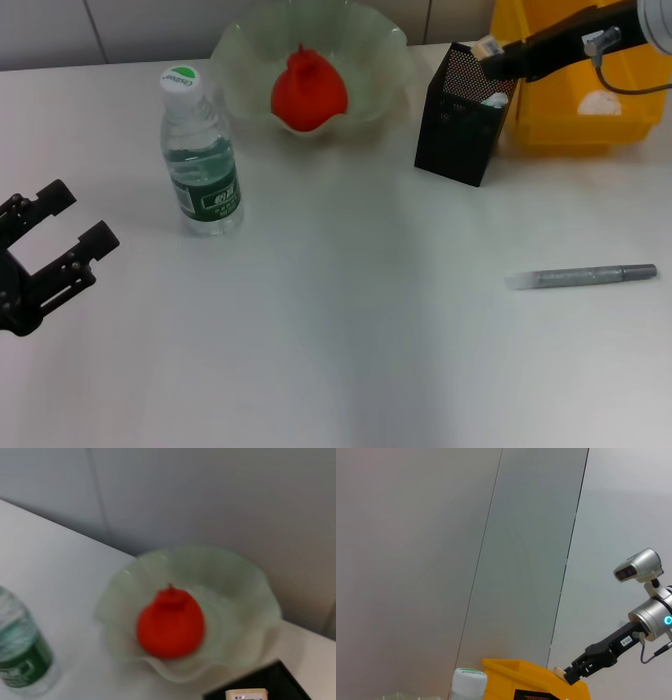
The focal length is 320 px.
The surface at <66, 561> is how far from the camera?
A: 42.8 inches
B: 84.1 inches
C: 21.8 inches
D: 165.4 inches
C
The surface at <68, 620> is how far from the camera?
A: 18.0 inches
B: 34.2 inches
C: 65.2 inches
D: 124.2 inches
A
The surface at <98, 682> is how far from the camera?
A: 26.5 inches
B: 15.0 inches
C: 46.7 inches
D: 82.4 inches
B
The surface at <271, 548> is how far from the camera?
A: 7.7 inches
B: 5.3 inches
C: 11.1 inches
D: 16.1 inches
D
